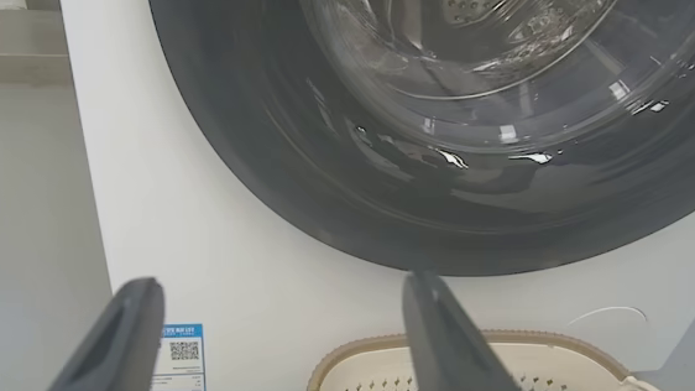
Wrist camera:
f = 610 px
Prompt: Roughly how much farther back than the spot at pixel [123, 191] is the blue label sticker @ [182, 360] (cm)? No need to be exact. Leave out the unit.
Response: 12

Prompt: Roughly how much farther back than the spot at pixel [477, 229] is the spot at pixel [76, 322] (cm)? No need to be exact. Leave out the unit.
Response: 21

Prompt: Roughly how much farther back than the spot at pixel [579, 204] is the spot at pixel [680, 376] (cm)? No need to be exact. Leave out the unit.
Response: 25

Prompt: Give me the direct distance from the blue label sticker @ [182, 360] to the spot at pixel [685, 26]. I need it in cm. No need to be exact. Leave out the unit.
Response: 49

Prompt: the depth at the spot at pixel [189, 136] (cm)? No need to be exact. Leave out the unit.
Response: 42

